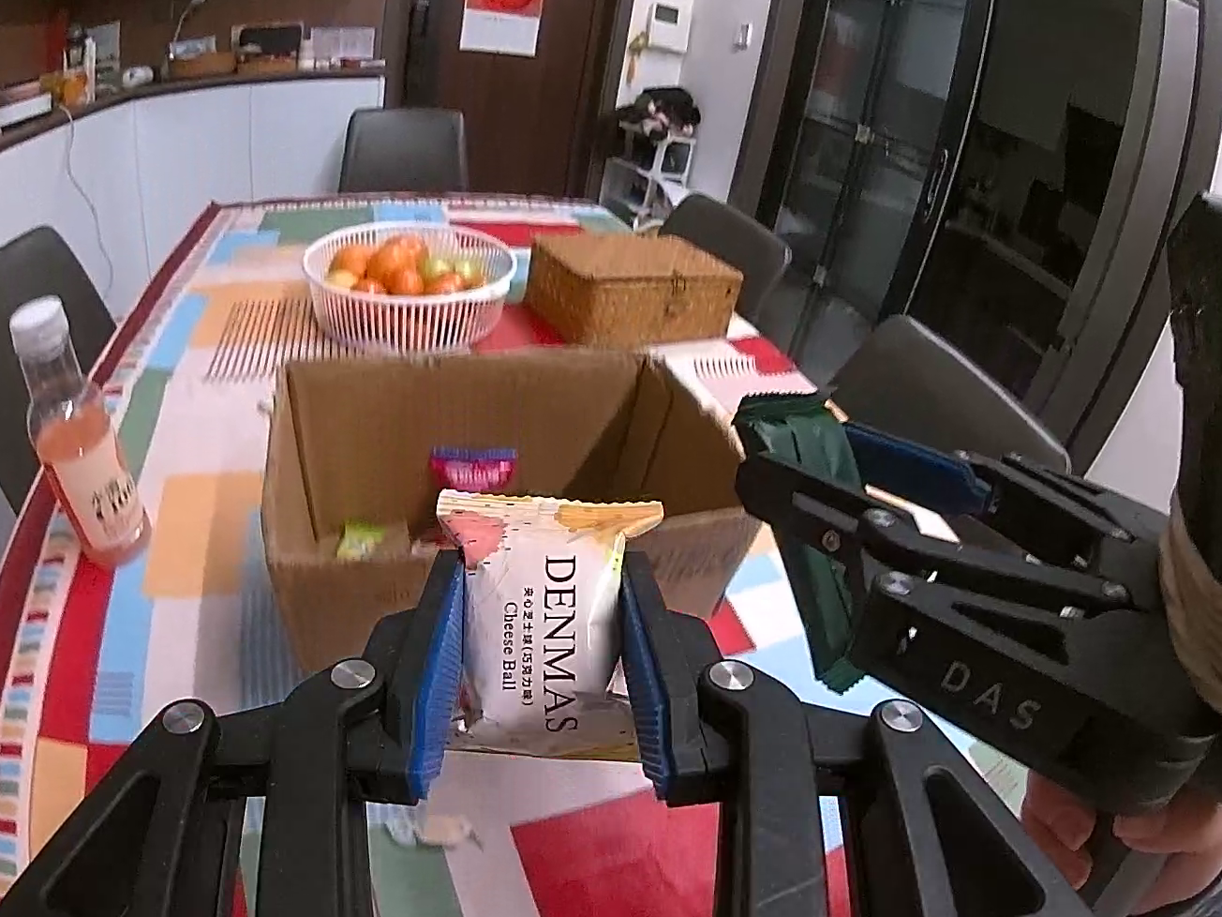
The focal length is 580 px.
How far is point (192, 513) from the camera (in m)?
0.394
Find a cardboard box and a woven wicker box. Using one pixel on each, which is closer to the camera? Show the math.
Cardboard box: pixel (596, 425), depth ≈ 39.5 cm
Woven wicker box: pixel (606, 290), depth ≈ 63.5 cm
Depths: 39.5 < 63.5
Answer: cardboard box
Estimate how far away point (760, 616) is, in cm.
39.4
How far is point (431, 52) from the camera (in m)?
2.013
